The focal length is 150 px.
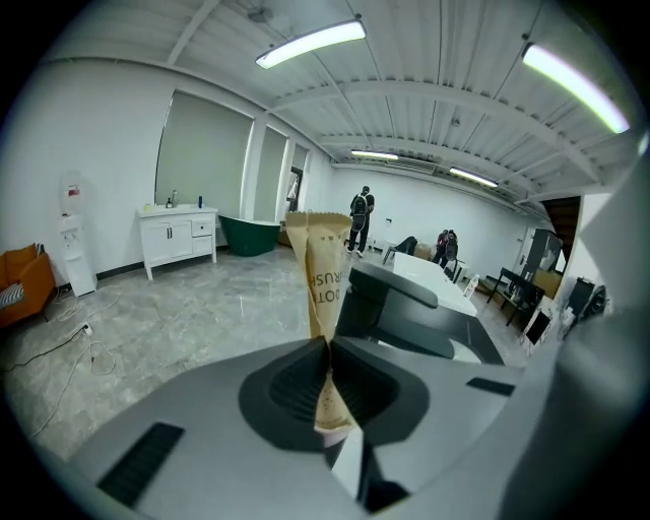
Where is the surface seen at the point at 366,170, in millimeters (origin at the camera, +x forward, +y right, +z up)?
(4275, 1286, 2879)

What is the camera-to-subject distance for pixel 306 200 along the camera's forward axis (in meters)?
4.208

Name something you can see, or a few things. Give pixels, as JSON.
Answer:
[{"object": "paper-wrapped toothbrush", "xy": [321, 284]}]

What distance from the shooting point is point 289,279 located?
205.8cm

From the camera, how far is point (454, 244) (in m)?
2.773

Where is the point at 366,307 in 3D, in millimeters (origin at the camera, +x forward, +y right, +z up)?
(169, 47, -52)

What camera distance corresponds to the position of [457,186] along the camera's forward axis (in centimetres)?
308.3

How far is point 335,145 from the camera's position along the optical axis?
3.668 m

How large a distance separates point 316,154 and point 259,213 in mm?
2479

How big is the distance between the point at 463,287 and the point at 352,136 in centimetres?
459.3

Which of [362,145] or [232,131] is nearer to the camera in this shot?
[232,131]

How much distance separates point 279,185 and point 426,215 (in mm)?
4098

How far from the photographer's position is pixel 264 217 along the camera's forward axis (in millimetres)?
3303

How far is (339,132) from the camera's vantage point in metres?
2.995

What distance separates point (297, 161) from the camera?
11.701 ft

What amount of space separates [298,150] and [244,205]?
212.6 cm

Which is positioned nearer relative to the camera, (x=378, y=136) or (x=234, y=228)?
(x=234, y=228)

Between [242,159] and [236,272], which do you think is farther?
[242,159]
